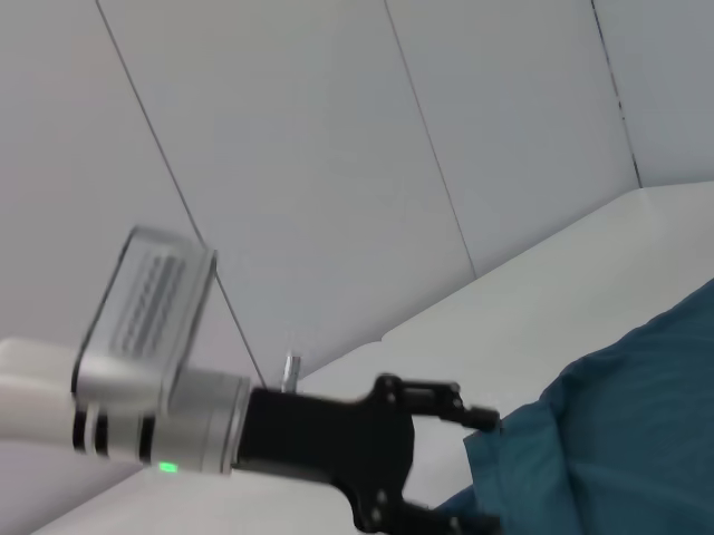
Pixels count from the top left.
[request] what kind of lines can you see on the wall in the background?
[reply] thin dark seams run down it, splitting it into plain panels.
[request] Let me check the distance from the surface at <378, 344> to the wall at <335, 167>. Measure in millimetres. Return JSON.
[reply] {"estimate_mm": 263}
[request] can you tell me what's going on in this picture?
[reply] a robot arm with a black gripper is at a piece of dark teal fabric on a white surface, with a pale wall behind.
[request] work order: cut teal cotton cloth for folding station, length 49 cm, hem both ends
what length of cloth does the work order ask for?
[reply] 49 cm
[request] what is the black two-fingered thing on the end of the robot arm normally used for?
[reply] gripping and picking things up
